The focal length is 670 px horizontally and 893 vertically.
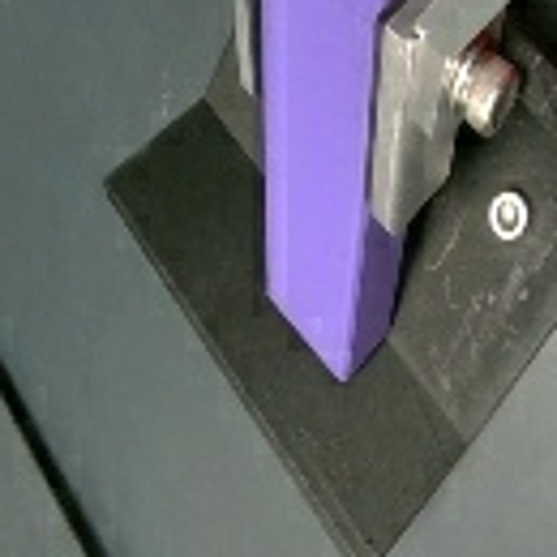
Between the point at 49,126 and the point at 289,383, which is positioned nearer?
the point at 289,383

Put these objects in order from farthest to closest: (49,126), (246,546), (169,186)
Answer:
(49,126), (246,546), (169,186)

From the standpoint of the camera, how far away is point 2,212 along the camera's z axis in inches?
12.06

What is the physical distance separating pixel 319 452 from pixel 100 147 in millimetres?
138

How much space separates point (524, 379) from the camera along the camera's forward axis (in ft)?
0.594

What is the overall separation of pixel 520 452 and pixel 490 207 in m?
0.054

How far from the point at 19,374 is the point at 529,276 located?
0.767 ft

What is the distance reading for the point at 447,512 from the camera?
0.650 ft

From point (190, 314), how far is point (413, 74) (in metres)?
0.106

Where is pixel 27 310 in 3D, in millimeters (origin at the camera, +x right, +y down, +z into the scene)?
(-111, 10, 303)

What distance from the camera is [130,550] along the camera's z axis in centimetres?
28.0

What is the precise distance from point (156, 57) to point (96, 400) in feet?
0.361

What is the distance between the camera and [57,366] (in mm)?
295

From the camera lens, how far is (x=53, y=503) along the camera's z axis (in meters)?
0.290

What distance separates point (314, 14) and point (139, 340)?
0.160 m

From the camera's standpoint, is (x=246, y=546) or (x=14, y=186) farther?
(x=14, y=186)

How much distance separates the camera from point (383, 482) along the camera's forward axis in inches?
7.12

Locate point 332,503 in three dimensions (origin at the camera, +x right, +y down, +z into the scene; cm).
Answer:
(1.4, 4.5, 17.8)

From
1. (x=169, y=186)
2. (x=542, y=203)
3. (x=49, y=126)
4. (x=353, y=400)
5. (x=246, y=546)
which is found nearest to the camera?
(x=542, y=203)

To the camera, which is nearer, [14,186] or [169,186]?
[169,186]

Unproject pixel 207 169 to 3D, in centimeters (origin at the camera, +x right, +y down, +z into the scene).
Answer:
(-2.2, -2.6, 21.5)

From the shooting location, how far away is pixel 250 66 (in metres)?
0.155

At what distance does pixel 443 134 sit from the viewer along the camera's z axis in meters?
0.121
